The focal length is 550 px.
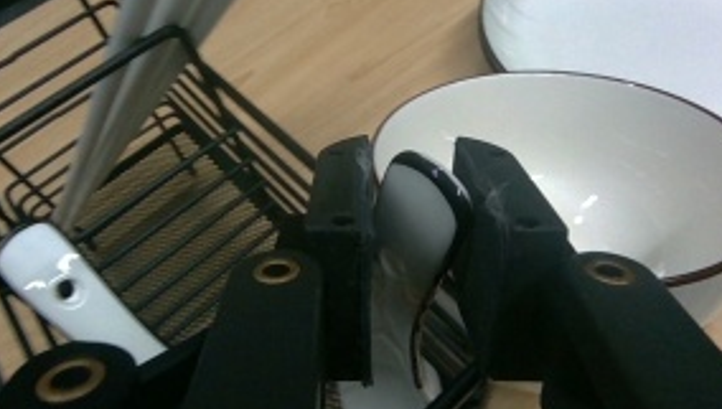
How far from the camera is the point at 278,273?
76 mm

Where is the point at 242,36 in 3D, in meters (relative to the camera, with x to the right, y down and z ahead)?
(-0.078, -0.111, 0.360)

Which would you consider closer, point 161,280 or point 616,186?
point 616,186

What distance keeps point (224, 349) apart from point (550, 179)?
7.03 inches

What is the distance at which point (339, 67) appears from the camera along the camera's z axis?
33.1 cm

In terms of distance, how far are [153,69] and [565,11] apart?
0.810 ft

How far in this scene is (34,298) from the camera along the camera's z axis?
5.47 inches

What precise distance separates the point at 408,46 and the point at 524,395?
0.207 m

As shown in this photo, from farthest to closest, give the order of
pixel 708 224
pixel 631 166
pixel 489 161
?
pixel 631 166
pixel 708 224
pixel 489 161

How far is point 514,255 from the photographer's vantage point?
76mm

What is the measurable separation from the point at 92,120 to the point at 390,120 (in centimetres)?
9.5

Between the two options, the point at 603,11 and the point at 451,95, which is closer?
the point at 451,95

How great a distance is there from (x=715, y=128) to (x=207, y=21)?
158 mm

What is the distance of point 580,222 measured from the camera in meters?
0.210

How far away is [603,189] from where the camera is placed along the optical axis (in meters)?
0.206

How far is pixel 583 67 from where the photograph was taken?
0.287 meters

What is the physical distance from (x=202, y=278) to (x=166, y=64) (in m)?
0.137

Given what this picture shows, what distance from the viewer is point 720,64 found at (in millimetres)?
276

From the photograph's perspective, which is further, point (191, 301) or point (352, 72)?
point (352, 72)

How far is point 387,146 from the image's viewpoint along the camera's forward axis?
0.187m

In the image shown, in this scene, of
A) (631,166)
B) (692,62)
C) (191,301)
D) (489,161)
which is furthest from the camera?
(692,62)

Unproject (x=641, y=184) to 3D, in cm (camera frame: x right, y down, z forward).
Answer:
(10.0, -0.7, 19.6)

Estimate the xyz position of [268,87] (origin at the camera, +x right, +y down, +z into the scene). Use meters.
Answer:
(-0.056, -0.071, 0.330)
